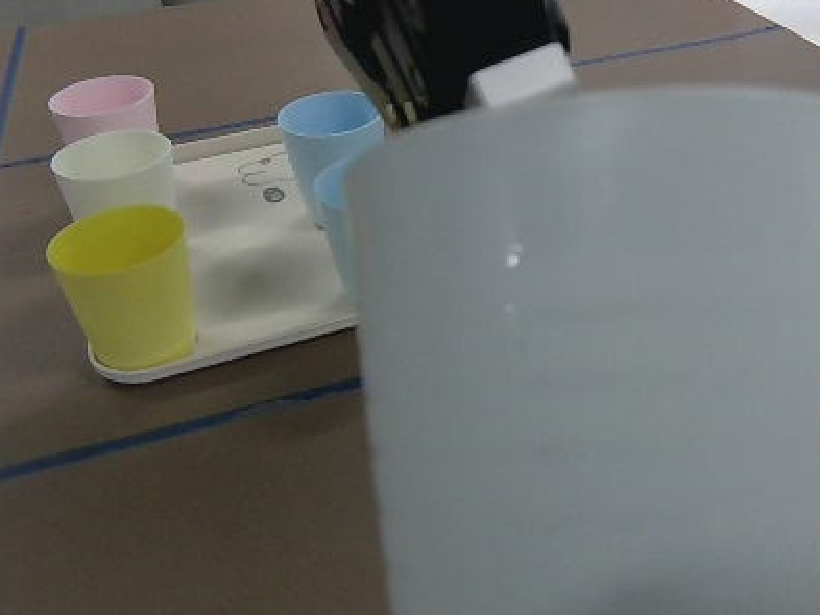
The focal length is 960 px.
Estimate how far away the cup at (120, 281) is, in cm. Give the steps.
Real size ~ 9.7 cm
Opposite edges: (110, 209), (133, 368)
Size in pixels = sqrt((133 - 110)**2 + (368 - 209)**2) = 161 px
Distance from the camera = focal length * real size / size in pixels = 960 * 9.7 / 161 = 57.8 cm
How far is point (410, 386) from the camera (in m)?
0.15
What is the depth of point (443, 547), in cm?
15.4
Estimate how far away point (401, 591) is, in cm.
16.6
